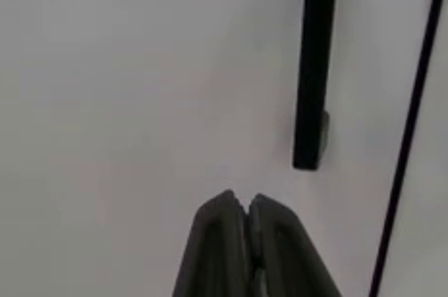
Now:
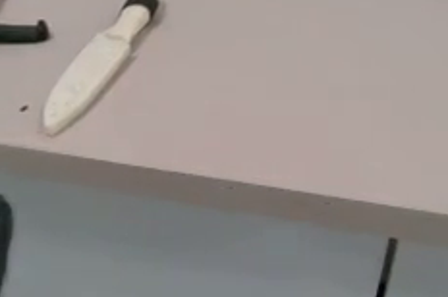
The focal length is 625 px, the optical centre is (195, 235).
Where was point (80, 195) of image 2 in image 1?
out of view
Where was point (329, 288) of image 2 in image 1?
out of view
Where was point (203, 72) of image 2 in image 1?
out of view
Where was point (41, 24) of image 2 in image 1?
out of view
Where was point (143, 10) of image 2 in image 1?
out of view
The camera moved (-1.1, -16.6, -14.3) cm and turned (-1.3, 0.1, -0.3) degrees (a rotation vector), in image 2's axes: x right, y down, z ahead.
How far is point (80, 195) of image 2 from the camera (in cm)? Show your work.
In image 1: out of view, so can't triangulate
Depth: about 33.4 cm
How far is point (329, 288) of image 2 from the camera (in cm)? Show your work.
In image 1: out of view, so can't triangulate
Depth: about 32.9 cm
